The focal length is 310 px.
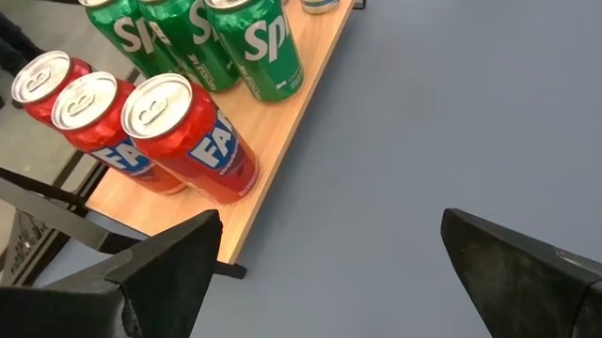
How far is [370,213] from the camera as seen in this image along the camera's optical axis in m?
0.315

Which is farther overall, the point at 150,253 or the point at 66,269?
the point at 66,269

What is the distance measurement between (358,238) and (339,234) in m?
0.020

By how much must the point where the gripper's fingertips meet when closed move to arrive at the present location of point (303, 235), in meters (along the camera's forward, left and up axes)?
(0.211, 0.011, -0.047)

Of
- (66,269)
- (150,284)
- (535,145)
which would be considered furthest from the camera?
(66,269)

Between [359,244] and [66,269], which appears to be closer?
[359,244]

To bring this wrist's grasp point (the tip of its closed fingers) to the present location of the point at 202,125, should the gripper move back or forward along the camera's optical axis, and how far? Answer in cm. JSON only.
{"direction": "forward", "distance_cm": 9.7}

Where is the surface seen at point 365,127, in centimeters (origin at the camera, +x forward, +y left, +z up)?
(36.4, -7.4, 5.4)

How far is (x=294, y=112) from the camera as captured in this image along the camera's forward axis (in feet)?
1.095

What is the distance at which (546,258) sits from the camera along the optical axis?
0.223 feet

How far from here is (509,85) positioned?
34.6 centimetres

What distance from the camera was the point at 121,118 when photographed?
205 millimetres

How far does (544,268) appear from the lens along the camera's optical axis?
66mm

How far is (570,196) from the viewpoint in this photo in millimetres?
280

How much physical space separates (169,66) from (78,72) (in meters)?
0.085

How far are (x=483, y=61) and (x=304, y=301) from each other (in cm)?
34.9

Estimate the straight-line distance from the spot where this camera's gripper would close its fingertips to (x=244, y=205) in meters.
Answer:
0.191

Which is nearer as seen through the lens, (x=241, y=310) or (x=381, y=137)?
(x=241, y=310)

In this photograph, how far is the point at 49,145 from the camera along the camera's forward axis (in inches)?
61.92

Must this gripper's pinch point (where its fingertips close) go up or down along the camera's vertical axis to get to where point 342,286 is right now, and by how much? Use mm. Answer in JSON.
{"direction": "down", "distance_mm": 90}

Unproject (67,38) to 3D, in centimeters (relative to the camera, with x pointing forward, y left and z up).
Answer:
(203.8, 160.1, 91.2)

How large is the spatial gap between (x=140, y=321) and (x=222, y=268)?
236mm

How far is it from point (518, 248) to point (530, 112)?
32.9 cm

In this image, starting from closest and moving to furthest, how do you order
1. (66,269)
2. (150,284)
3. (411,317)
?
(150,284)
(411,317)
(66,269)

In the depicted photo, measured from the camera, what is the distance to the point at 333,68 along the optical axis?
41.8cm

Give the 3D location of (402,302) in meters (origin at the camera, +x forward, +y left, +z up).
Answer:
(0.271, -0.088, -0.117)

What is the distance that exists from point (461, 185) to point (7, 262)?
519 millimetres
